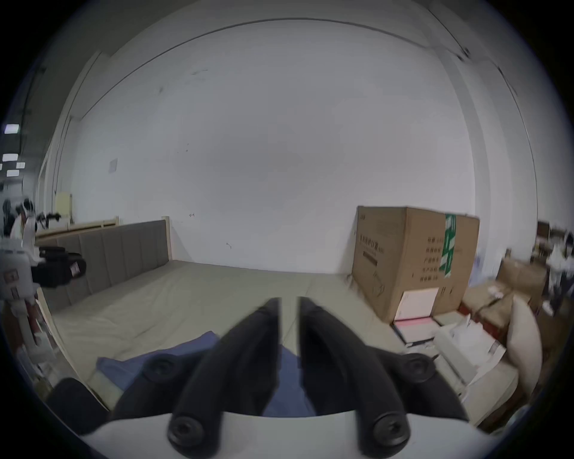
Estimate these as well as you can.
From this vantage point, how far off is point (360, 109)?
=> Along the camera's viewing axis, point (360, 109) is 101.5 centimeters out.
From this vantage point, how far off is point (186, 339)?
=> Along the camera's viewing axis, point (186, 339) is 44.2 centimeters out.
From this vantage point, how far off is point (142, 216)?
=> Along the camera's viewing axis, point (142, 216) is 125.9 centimeters out.
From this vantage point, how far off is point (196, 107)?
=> Along the camera's viewing axis, point (196, 107) is 110.3 centimeters out.
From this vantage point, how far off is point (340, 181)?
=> Along the camera's viewing axis, point (340, 181) is 111.7 centimeters out.
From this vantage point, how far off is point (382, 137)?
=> Along the camera's viewing axis, point (382, 137) is 103.3 centimeters out.
